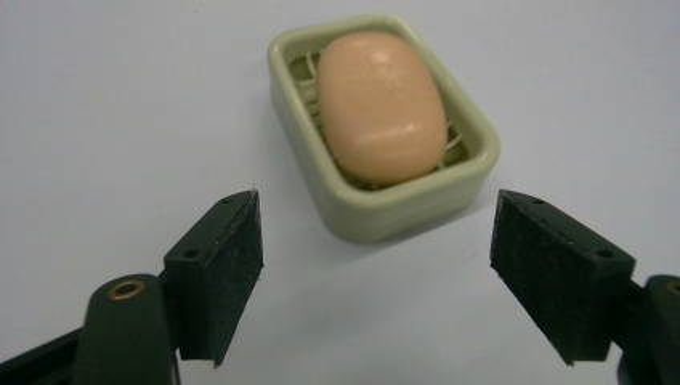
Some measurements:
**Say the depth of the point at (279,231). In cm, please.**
Looking through the camera, the point at (279,231) is about 16 centimetres away.

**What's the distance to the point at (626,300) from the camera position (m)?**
In this image, the depth of the point at (626,300) is roughly 0.07 metres.

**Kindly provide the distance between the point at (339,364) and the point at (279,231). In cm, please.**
The vector from the point at (339,364) to the point at (279,231) has a length of 6 centimetres.

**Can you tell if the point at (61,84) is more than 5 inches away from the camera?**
Yep

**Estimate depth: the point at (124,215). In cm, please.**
The point at (124,215) is at a depth of 17 centimetres.

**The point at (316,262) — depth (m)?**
The camera sees the point at (316,262) at a depth of 0.16 metres.

